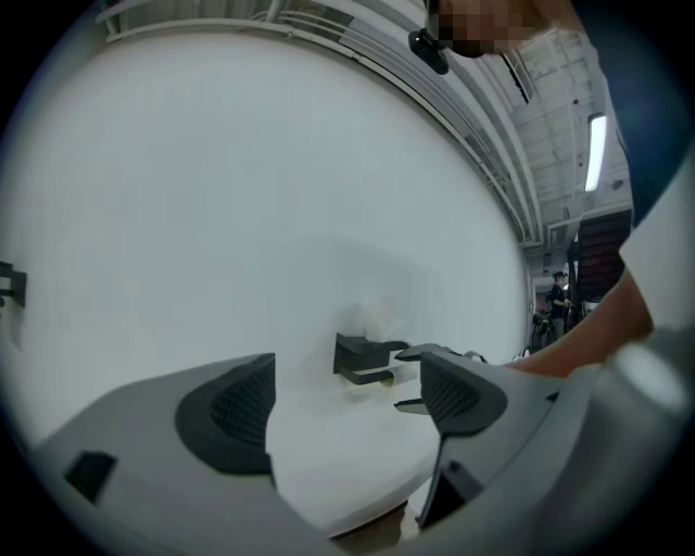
**Question:** Tell me whether the spot at pixel (215, 172) is closer to the camera than the spot at pixel (426, 191).
**Answer:** yes

**Question:** Tell me whether the spot at pixel (307, 231) is closer to the camera than the spot at pixel (456, 328).
**Answer:** yes

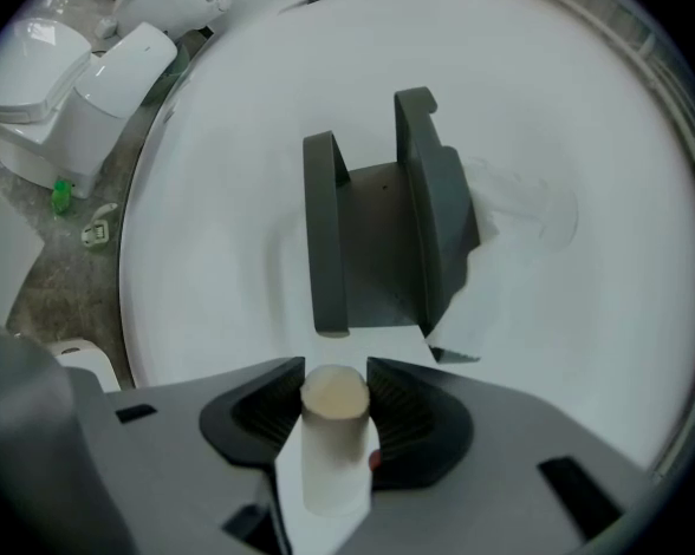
**Question:** Tell me whether the spot at pixel (213, 202) is closer to the camera than the spot at pixel (288, 320).
**Answer:** no

**Question:** Tell me whether the spot at pixel (352, 301) is closer to the camera than the spot at pixel (414, 383).
**Answer:** no

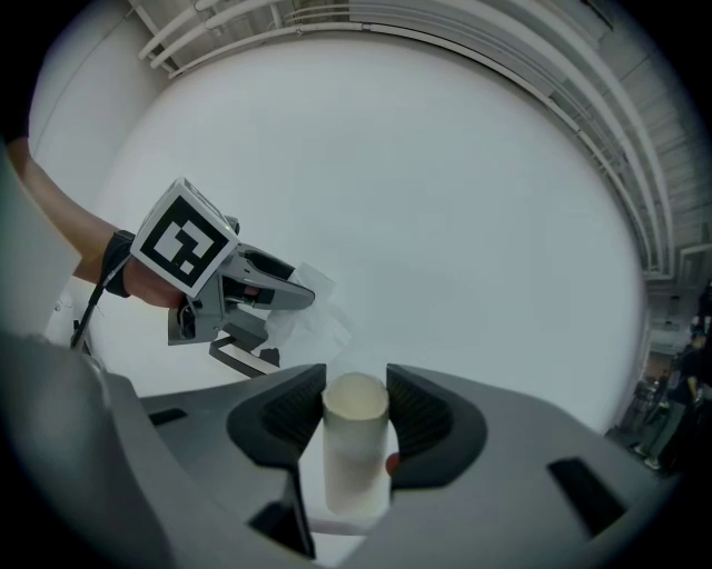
**Question:** Tell me whether the spot at pixel (354, 263) is closer to the camera than the spot at pixel (297, 282).
**Answer:** no

